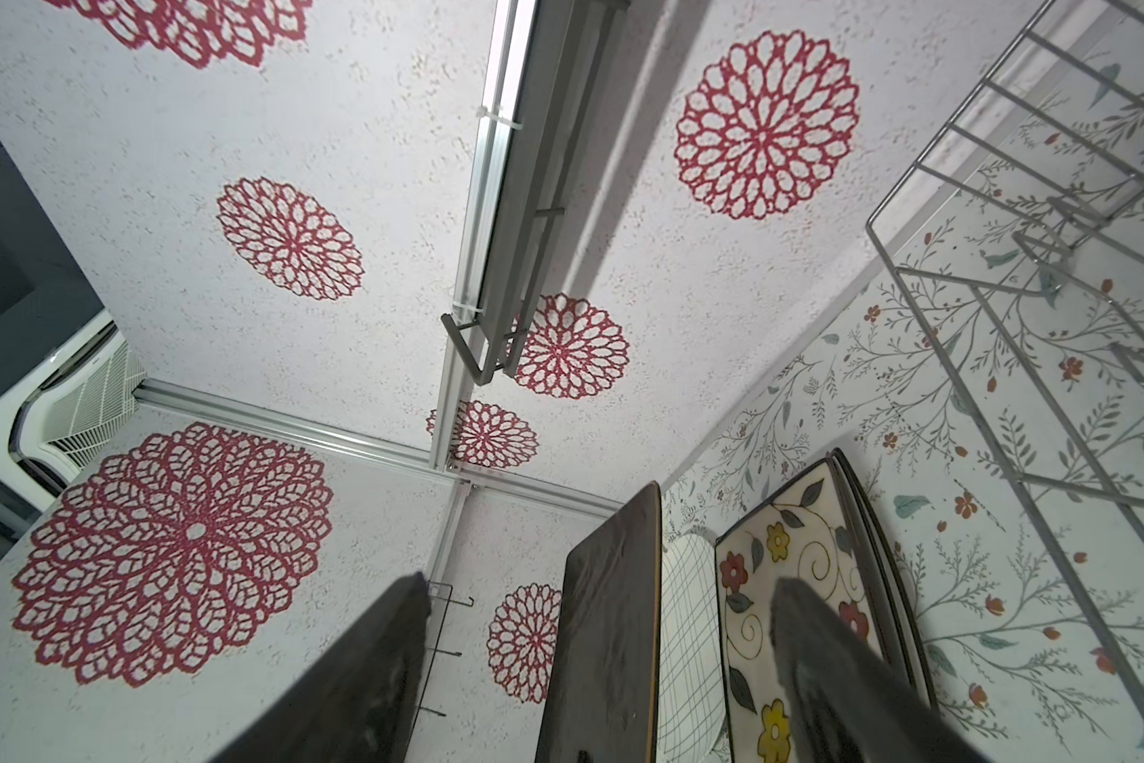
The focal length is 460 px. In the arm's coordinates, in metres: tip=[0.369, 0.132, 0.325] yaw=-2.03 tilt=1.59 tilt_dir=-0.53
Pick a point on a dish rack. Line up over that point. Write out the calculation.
Dish rack: pixel (1100, 199)
Spot straight below the gripper: right of the image
Error right in the image ≈ 0.156 m, ignoring height (the point only appears left of the landing spot because of the viewpoint)
Error up in the image ≈ 0.240 m
Image right, in the arm's axes = (cos(yaw), sin(yaw)) = (cos(-2.03), sin(-2.03)) = (-0.443, -0.896)
Image up, in the arm's axes = (-sin(yaw), cos(yaw)) = (0.896, -0.443)
Move = error right × image right + error up × image up = 0.156 × (-0.443, -0.896) + 0.240 × (0.896, -0.443) = (0.146, -0.246) m
New position = tip + move = (0.369, 0.132) + (0.146, -0.246) = (0.515, -0.114) m
Length of the move = √(0.146² + (-0.246)²) = 0.286 m
Already lined up (within 0.02 m)? 0.286 ≥ 0.02, so no
